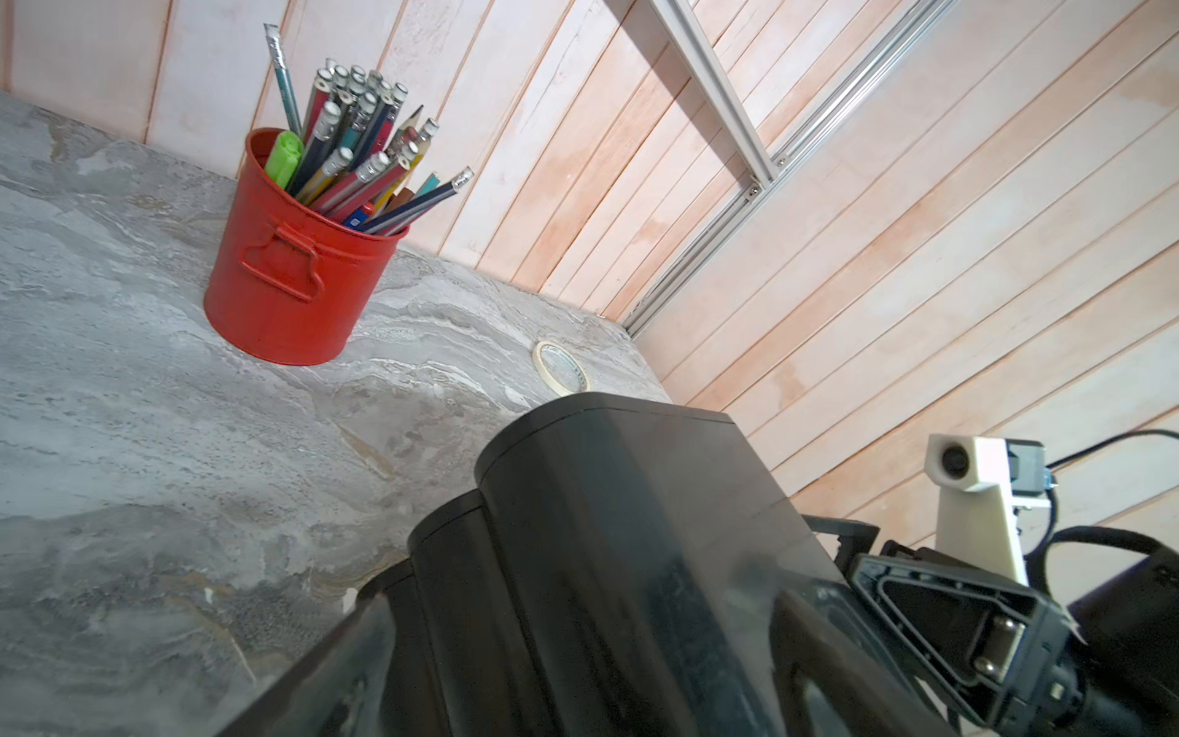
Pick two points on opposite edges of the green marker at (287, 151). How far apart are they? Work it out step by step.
Physical span ~ 2.6 cm
Edges: (274, 181), (295, 134)
Span in pixels = sqrt((295 - 274)**2 + (181 - 134)**2) = 51 px
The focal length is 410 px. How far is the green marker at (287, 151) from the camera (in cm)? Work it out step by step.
Distance = focal length * physical span / span in pixels = 410 * 2.6 / 51 = 20.9 cm
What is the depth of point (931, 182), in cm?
62.6
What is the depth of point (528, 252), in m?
0.643
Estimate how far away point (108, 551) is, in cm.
18.0
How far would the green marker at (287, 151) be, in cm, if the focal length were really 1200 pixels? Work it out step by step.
Distance = focal length * physical span / span in pixels = 1200 * 2.6 / 51 = 61.2 cm
